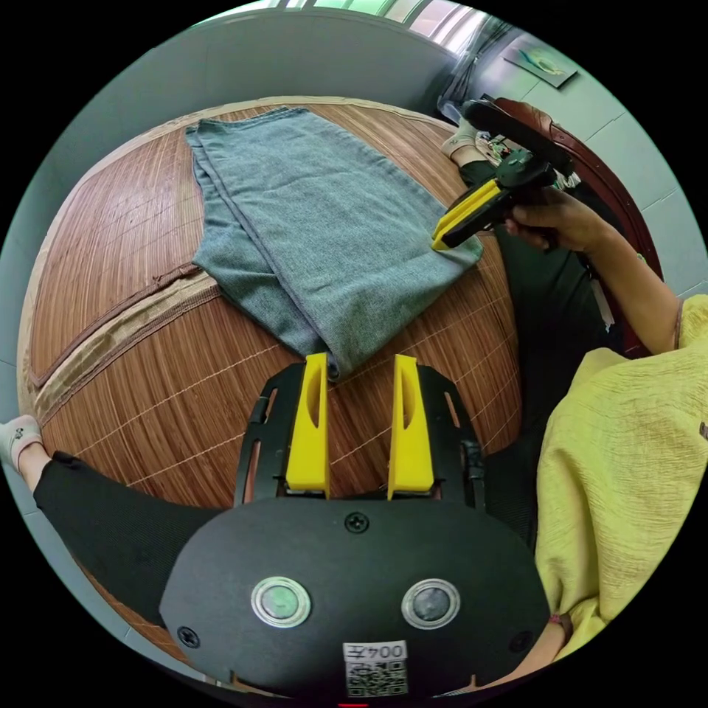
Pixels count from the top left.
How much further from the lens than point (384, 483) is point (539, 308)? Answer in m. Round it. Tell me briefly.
0.07 meters behind.
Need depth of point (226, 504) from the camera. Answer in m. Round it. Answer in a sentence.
Point (226, 504) sits about 0.16 meters away.
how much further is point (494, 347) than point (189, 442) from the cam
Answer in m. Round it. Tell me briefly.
0.14 meters more distance.
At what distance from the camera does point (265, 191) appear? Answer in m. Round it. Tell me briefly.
Looks like 0.22 meters.
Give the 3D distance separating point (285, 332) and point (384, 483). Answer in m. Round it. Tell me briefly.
Approximately 0.20 meters.
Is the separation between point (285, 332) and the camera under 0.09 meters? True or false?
False.
